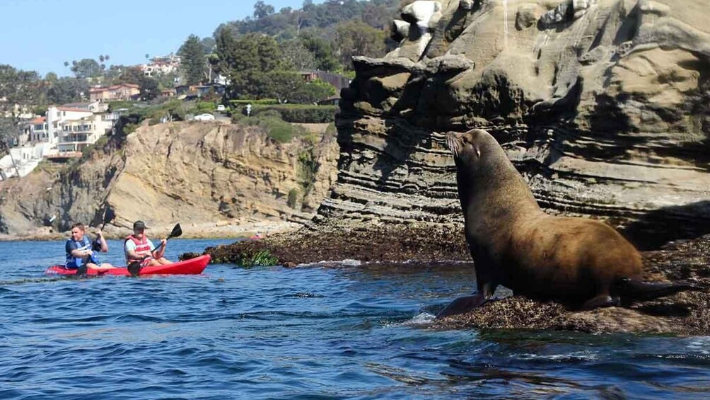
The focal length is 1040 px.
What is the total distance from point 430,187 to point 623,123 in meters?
5.26

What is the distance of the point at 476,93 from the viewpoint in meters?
20.4

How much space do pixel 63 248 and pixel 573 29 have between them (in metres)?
39.8

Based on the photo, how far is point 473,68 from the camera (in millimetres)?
21344

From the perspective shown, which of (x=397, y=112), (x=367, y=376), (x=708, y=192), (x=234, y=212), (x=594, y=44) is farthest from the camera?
(x=234, y=212)

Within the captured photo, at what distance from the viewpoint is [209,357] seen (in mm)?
8703

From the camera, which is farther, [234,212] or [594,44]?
[234,212]

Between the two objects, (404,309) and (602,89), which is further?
(602,89)

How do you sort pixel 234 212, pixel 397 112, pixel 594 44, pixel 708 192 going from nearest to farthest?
pixel 708 192, pixel 594 44, pixel 397 112, pixel 234 212

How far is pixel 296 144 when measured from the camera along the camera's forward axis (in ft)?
236

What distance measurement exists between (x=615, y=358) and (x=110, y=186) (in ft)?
222

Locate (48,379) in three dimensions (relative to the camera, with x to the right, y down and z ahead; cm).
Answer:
(-240, 140, 812)

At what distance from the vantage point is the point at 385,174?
2270cm

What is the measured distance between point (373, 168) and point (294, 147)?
161 ft

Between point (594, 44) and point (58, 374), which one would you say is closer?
point (58, 374)

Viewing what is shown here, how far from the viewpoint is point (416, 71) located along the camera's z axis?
2261 centimetres

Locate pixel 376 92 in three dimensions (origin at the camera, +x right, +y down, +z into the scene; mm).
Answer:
(492, -2450, 23641)

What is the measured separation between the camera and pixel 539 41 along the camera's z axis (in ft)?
68.9

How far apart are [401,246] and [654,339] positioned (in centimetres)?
1178

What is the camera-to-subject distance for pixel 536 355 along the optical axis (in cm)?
774

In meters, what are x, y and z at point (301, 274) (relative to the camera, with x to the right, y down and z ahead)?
(-0.93, 1.29, 18.05)

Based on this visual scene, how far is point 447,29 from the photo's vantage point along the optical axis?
24.3 metres

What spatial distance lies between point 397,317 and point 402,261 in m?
8.21
